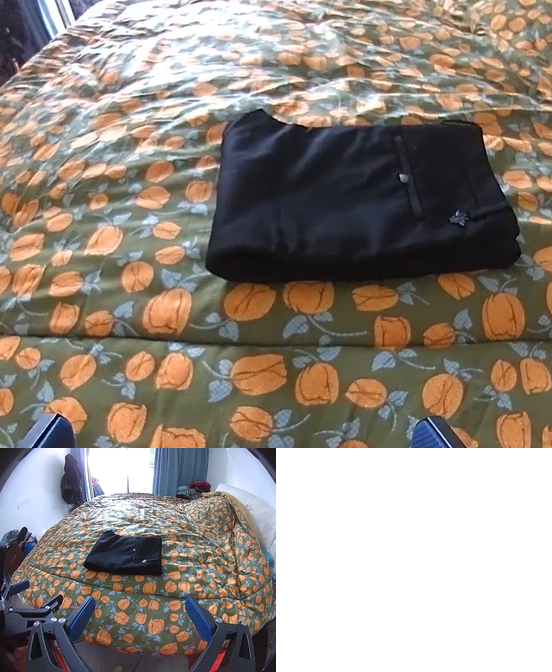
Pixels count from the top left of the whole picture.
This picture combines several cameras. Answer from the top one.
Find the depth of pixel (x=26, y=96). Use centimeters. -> about 84.8 cm
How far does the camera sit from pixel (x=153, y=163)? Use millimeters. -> about 528 mm
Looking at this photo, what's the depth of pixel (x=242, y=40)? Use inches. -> about 34.4 in
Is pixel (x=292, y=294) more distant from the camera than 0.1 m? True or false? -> true
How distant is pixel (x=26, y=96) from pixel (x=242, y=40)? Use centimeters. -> about 54.6 cm
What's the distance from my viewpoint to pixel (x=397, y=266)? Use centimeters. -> about 36.6 cm
